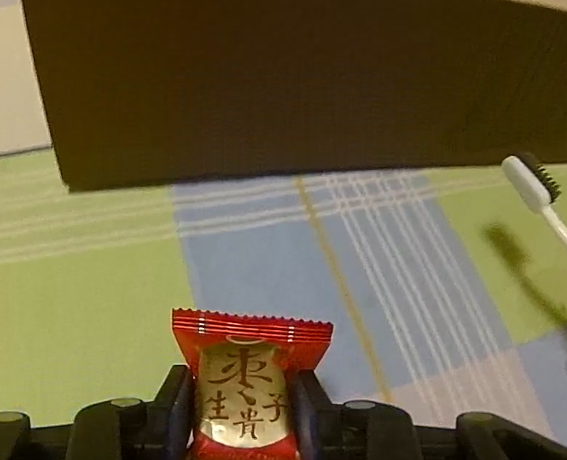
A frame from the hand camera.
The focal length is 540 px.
Check whether the spot at pixel [488, 207] lies at a greater depth than the spot at pixel [14, 6]. (yes/no)
no
How far back from the lens is the spot at pixel [524, 278]?
~28.1 cm
please estimate depth for the spot at pixel [19, 54]
~33.7 cm
the camera and the spot at pixel [215, 233] less than 50 cm apart? (yes/no)
yes
Say the depth of the spot at pixel [64, 92].
~22.2 cm
For this image, determine the depth of the spot at pixel [540, 265].
~28.7 cm
